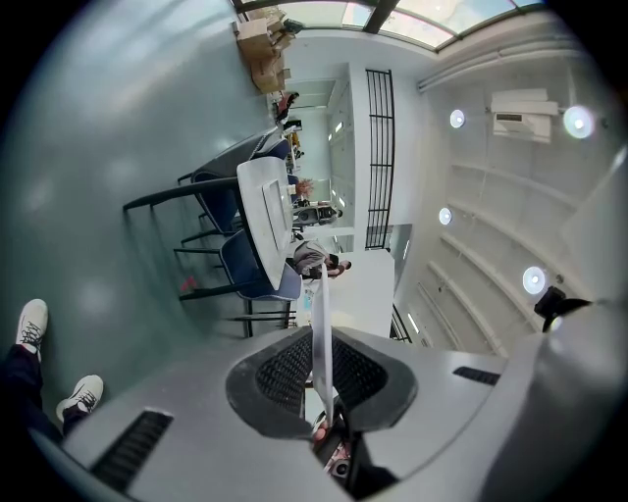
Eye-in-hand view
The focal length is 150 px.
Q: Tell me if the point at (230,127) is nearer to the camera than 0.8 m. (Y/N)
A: N
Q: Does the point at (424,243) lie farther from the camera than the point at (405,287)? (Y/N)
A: N
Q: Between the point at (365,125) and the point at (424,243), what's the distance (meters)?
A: 4.71 m
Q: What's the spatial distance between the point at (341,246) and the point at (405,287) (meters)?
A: 3.75 m
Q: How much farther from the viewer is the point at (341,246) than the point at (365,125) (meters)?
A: 2.56 m
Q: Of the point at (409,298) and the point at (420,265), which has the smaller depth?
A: The point at (420,265)
